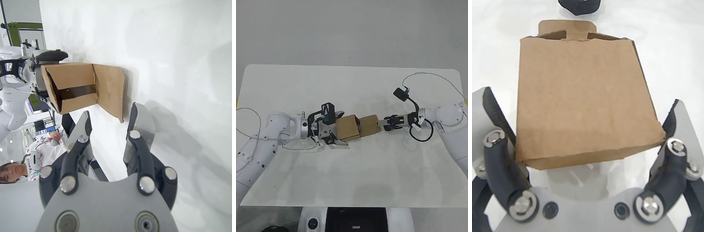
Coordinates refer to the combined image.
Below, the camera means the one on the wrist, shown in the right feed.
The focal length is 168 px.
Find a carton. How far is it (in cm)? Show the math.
Pixel: (578, 72)
Edges: (517, 105), (648, 89)
Apparent span = √((648 - 517)² + (105 - 89)²) = 132 px
True span ≈ 7.8 cm
Distance = focal length × true span / apparent span = 168 × 7.8 / 132 = 9.9 cm
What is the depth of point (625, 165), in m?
0.160
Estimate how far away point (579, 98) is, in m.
0.096
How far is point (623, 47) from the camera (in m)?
0.121
